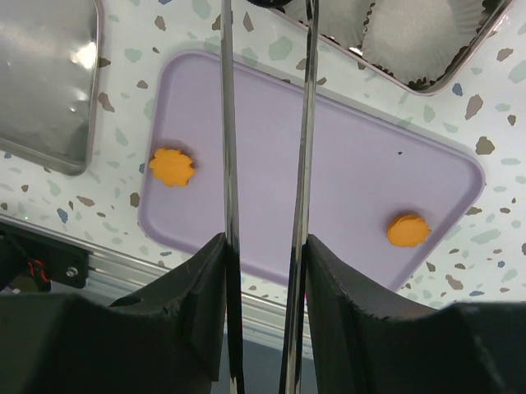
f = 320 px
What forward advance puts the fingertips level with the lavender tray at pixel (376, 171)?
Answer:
~13.7 cm
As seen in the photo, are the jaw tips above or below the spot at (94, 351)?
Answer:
above
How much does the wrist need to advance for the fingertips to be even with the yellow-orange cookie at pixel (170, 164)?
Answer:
~14.6 cm
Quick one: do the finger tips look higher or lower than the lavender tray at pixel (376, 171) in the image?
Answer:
lower
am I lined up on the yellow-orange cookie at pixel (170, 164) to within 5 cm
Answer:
no
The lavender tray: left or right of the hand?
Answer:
right
